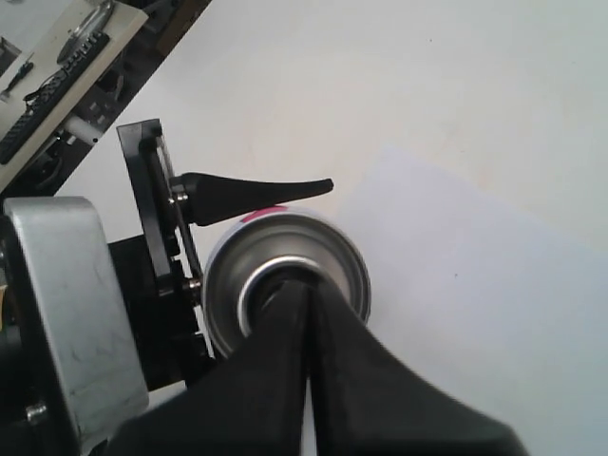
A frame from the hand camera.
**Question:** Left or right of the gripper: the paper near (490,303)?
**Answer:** right

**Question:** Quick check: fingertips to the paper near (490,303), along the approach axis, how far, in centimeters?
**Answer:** 12.6

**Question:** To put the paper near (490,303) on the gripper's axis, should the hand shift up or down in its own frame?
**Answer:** down

